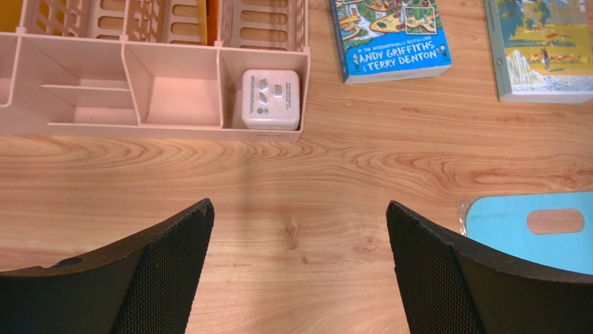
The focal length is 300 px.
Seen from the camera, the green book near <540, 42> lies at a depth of 393 mm.
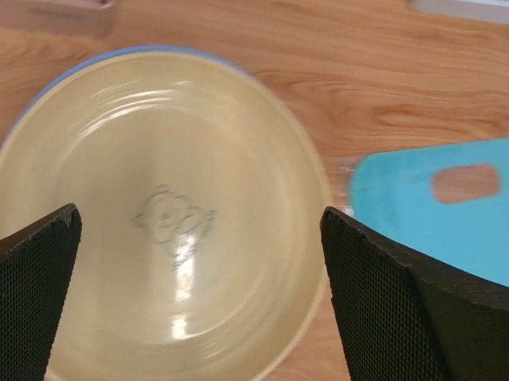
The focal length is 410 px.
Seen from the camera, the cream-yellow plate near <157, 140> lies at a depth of 279 mm.
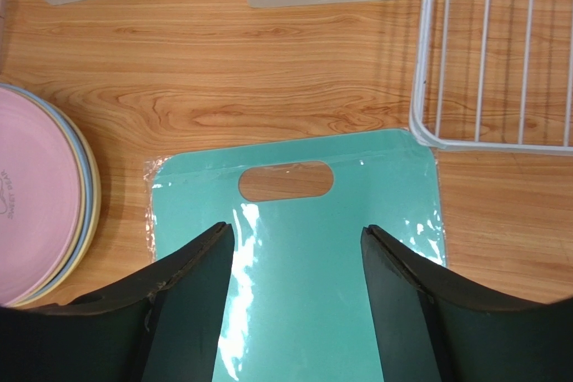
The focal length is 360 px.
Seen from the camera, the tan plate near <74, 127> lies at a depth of 319 mm.
